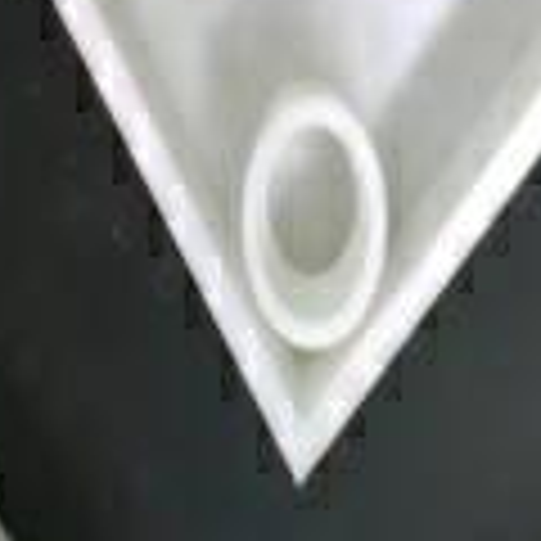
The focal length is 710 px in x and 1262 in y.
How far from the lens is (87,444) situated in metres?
0.194

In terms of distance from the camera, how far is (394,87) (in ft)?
0.589

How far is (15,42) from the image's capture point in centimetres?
18.0

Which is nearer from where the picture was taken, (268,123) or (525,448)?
(268,123)

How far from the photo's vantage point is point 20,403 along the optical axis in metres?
0.192

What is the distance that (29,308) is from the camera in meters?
0.189

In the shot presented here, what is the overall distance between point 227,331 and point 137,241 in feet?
0.127

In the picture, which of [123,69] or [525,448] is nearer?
[123,69]

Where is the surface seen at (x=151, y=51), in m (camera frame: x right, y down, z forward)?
(-0.029, -0.030, 0.178)

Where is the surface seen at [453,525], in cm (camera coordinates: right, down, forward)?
(5.2, 4.0, 19.7)

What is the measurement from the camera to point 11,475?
195mm

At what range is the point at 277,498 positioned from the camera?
196 millimetres

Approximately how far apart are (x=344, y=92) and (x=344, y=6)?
1.2 centimetres

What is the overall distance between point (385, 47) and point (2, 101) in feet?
0.312

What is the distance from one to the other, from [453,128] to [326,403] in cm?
5.4

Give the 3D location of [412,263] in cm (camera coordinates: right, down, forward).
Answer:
(3.2, -0.1, 16.1)

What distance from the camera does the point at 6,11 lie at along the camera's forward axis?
0.179 meters

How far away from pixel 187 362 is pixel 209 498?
23 millimetres

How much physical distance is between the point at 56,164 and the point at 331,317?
2.93 inches

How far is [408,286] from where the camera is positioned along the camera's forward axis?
0.521ft

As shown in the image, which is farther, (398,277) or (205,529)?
(205,529)
